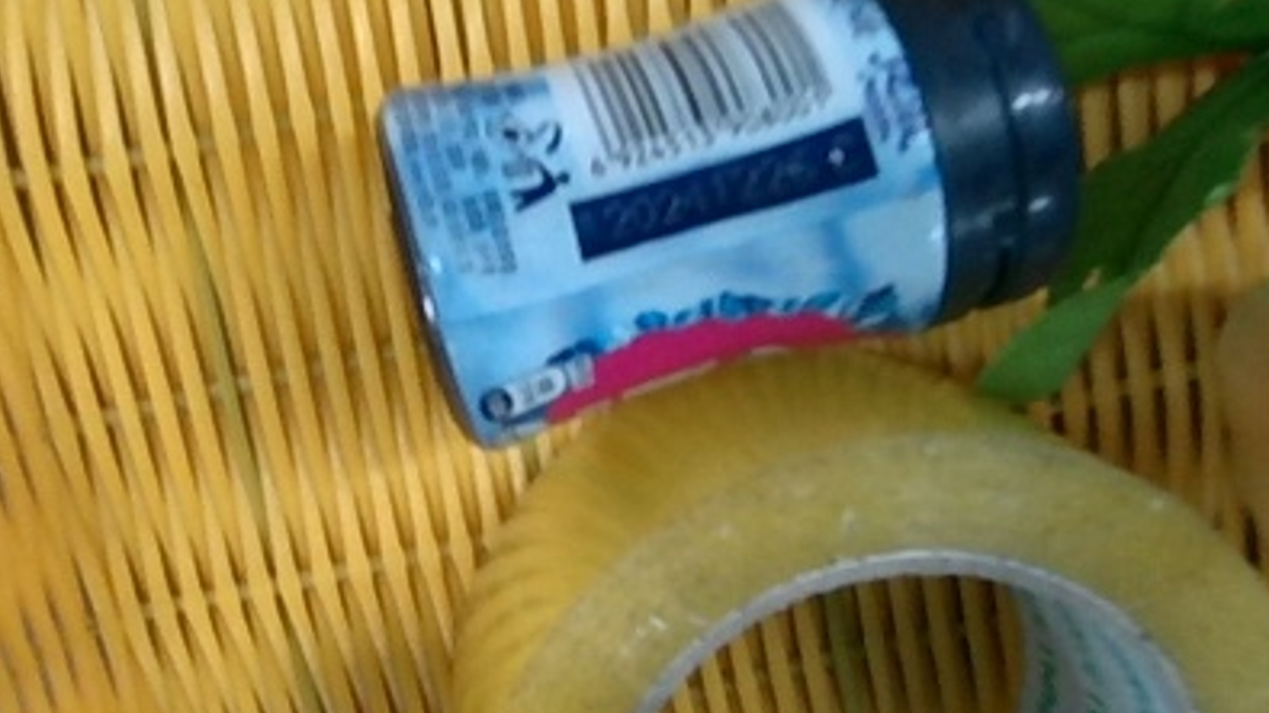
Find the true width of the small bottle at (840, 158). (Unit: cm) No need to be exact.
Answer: approximately 4 centimeters
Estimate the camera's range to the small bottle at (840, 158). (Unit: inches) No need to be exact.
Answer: approximately 6 inches
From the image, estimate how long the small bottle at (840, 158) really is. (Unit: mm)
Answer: approximately 77 millimeters
